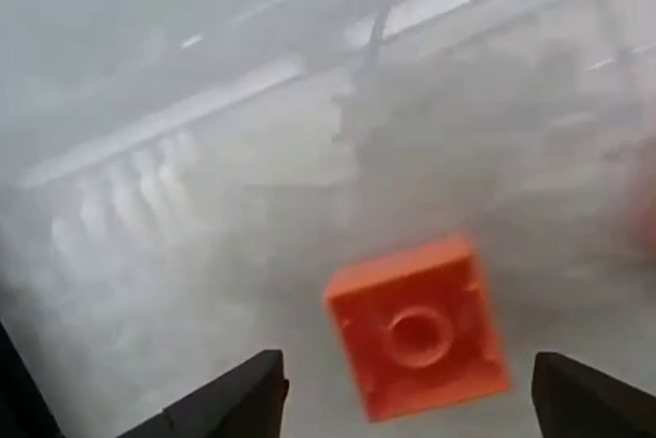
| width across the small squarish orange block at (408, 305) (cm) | 3 |
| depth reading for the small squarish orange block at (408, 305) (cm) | 11 |
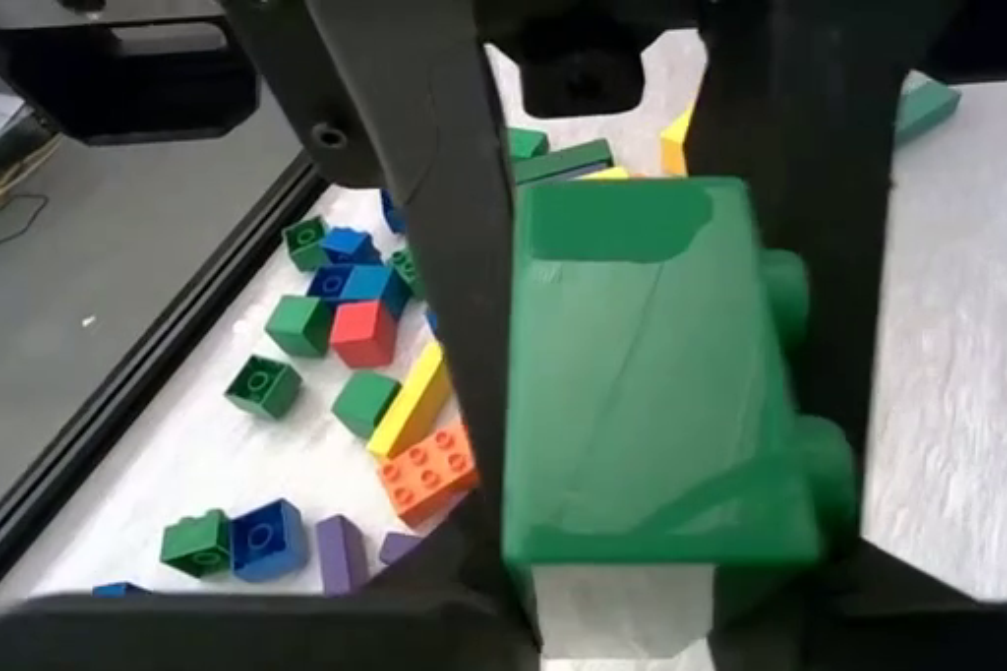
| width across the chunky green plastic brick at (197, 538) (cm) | 4 |
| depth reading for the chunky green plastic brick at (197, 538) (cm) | 33 |
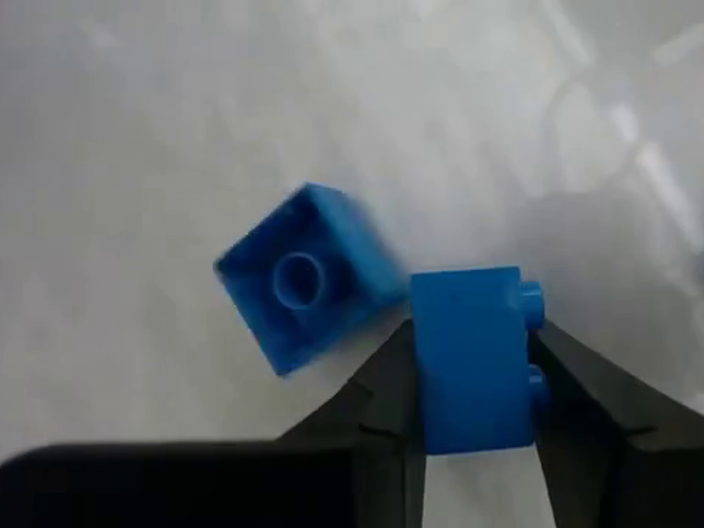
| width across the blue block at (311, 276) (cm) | 4 |
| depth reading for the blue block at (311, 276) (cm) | 12 |
